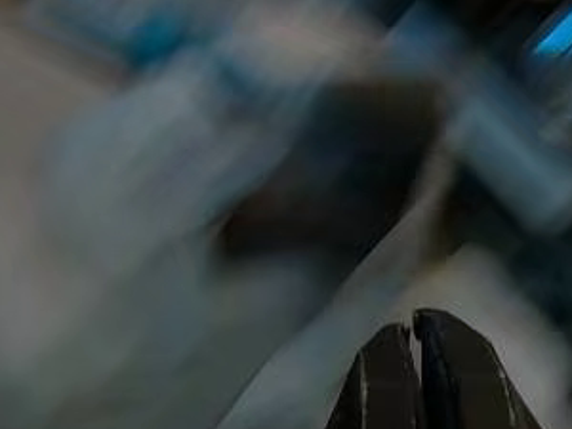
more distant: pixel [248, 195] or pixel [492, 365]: Pixel [248, 195].
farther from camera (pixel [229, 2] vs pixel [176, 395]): Pixel [229, 2].
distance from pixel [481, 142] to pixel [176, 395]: 15.4 cm.
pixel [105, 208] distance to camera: 21.4 cm.
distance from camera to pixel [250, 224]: 20.7 cm.
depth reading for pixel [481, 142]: 27.1 cm.
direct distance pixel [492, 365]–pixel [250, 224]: 12.3 cm.
